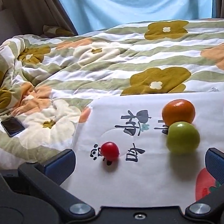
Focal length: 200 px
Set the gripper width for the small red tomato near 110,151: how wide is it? 1.4 inches
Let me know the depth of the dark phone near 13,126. 29.8 inches
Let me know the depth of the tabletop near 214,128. 14.5 inches
